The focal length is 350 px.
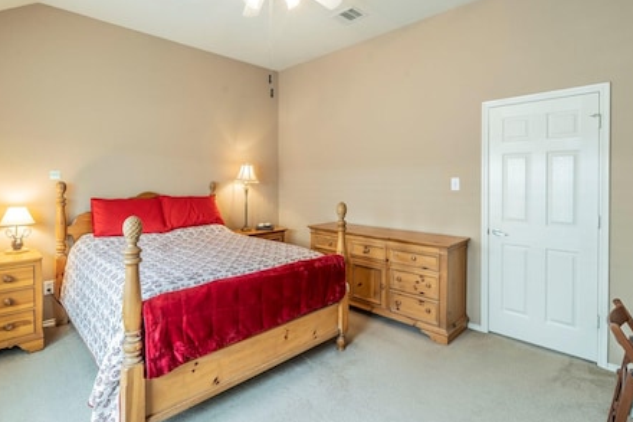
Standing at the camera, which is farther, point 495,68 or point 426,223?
point 426,223

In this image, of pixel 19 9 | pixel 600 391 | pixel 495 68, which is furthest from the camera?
pixel 19 9

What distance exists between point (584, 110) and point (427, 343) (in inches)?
87.0

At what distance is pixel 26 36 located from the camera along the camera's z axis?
3346mm

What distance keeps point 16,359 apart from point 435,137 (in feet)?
12.7

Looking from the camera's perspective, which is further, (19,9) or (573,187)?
(19,9)

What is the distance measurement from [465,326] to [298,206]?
8.54 ft

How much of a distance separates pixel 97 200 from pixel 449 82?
11.6 ft

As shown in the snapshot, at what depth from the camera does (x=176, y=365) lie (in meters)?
1.98

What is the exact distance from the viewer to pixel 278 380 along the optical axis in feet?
8.38

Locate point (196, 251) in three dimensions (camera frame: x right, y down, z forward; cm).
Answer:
(-97, 32, 310)

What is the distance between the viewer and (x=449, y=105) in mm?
3140

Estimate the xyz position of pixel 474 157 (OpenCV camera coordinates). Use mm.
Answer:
(1442, -488, 3013)

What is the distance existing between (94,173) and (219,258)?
6.24 feet

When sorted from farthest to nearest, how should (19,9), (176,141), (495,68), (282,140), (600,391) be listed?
(282,140) → (176,141) → (19,9) → (495,68) → (600,391)

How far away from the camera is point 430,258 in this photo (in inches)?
117

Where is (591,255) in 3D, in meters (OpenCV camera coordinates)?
(2.03, 0.32, 2.40)

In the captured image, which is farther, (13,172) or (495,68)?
(13,172)

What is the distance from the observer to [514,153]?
275cm

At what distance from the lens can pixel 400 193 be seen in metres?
3.63

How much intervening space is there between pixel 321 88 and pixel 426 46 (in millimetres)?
1526

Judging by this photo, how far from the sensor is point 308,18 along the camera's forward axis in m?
3.34

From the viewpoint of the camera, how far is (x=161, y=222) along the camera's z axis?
3.86 meters
